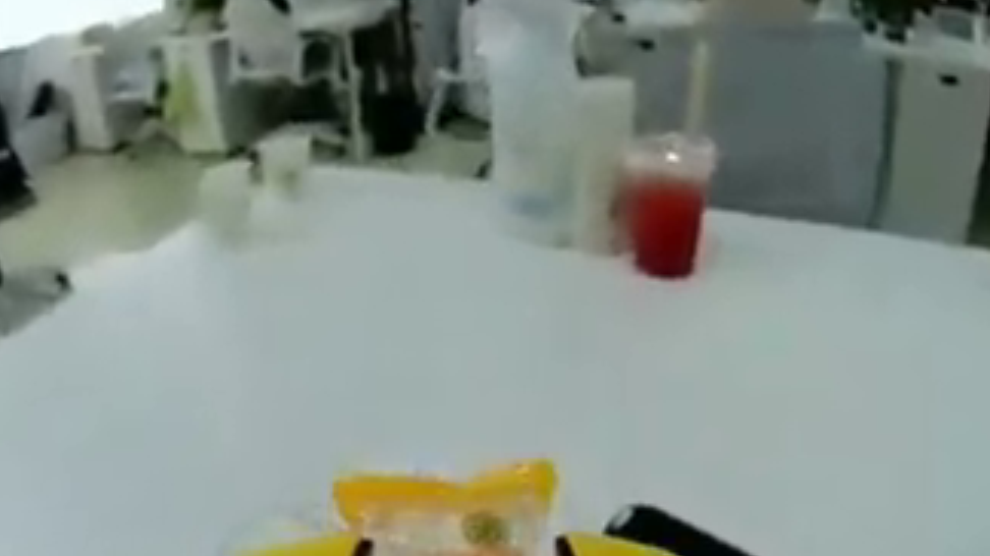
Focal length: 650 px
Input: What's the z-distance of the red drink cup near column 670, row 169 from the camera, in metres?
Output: 0.572 m
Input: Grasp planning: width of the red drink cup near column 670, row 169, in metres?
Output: 0.076 m
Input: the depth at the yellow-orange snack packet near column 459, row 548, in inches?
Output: 4.7 in
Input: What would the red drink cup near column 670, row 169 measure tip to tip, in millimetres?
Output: 135 mm
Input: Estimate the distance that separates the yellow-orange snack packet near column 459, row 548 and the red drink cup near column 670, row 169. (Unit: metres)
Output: 0.506 m
